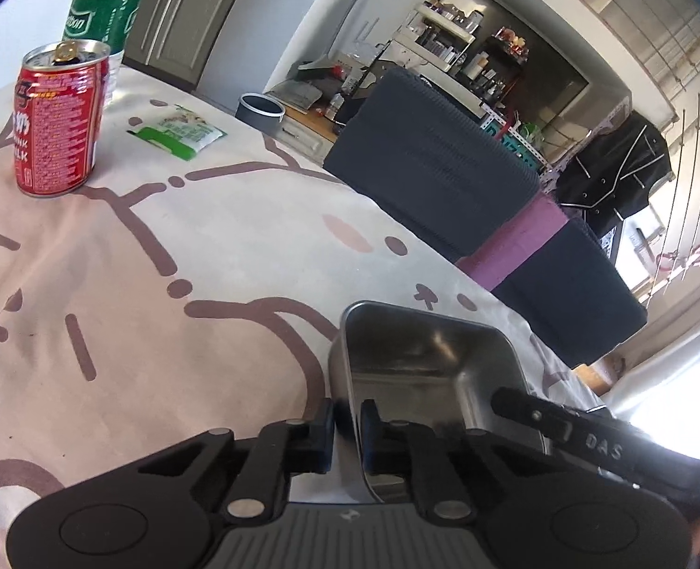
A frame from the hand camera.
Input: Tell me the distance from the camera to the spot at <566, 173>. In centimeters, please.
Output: 145.1
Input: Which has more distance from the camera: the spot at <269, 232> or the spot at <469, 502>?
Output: spot at <269, 232>
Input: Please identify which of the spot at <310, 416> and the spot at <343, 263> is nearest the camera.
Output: spot at <310, 416>
